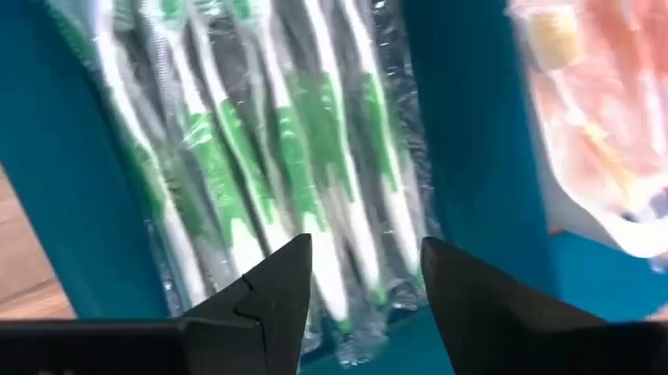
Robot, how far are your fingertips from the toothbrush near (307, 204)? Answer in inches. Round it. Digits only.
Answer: 2
